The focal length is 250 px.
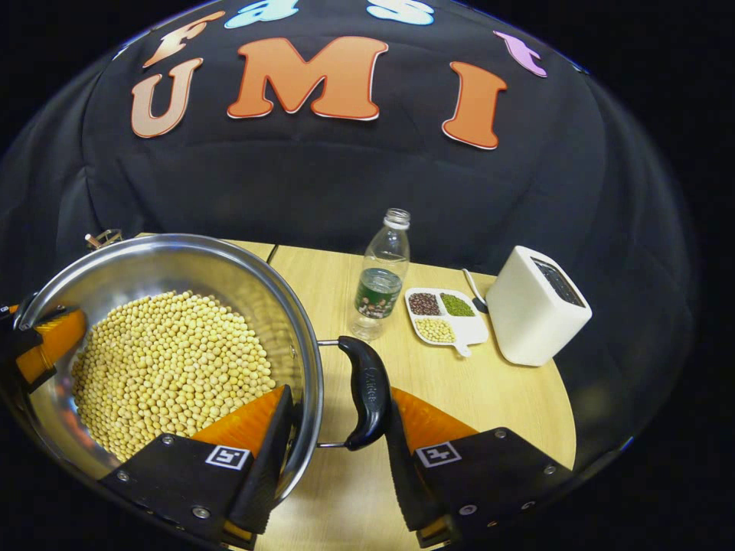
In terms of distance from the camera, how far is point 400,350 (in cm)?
37.3

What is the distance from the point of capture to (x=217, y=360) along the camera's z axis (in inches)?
5.96

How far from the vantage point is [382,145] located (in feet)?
1.538

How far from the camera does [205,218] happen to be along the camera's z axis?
538mm

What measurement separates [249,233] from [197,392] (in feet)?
1.820

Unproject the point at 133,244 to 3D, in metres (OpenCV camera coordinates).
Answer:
(-0.211, -0.035, 0.146)

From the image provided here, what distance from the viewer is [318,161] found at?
0.478 meters

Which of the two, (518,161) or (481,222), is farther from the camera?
(481,222)

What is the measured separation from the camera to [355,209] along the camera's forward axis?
22.53 inches

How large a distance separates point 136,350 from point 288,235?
1.708ft

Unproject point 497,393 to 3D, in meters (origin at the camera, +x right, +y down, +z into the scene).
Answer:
(0.219, 0.210, 0.313)

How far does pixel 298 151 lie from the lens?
457mm

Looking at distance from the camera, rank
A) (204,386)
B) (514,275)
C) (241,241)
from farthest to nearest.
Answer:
(241,241), (514,275), (204,386)

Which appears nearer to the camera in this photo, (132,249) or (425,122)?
(132,249)

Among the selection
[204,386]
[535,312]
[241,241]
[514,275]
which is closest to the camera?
[204,386]

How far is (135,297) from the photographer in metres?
0.160

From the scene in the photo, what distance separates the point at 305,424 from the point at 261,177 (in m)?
0.565

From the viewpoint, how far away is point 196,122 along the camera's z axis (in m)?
0.356

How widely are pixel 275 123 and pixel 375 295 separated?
1.490 ft

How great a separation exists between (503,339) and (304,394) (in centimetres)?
40.1

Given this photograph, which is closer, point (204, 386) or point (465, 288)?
point (204, 386)

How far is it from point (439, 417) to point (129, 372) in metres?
0.211

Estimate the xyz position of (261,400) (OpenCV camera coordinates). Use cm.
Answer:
(-5.4, 7.6, 10.5)
